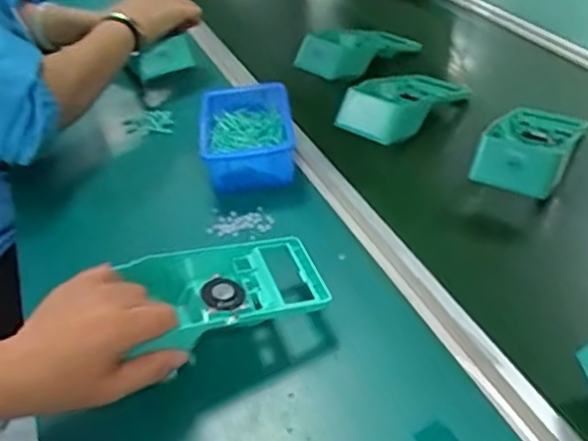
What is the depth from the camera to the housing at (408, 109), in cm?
75.4
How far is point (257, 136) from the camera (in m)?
0.67
